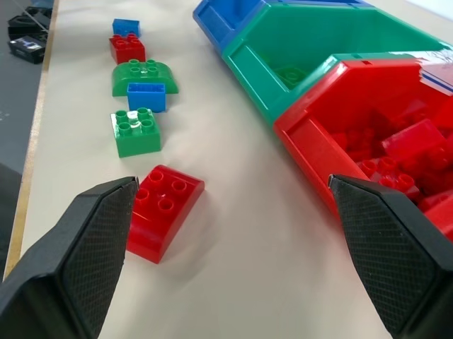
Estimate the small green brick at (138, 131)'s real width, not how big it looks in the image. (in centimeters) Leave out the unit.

3.2

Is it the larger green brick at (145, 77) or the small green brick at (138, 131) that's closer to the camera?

small green brick

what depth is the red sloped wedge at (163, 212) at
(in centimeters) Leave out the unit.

15.9

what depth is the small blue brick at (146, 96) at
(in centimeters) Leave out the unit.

24.1

